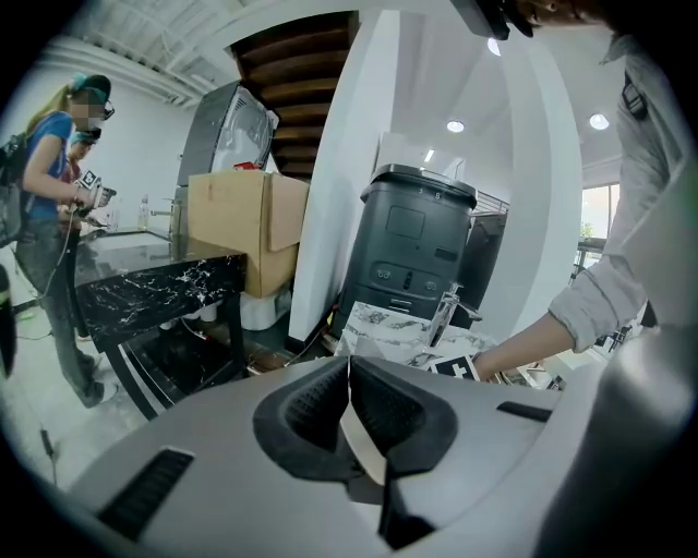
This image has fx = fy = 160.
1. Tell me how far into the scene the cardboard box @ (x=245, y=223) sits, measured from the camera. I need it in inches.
20.3 inches.
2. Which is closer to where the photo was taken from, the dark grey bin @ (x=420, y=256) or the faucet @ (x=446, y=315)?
The faucet.
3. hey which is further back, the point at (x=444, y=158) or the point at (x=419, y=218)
The point at (x=444, y=158).
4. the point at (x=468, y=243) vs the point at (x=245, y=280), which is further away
The point at (x=468, y=243).
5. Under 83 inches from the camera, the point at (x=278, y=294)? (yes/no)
Yes.
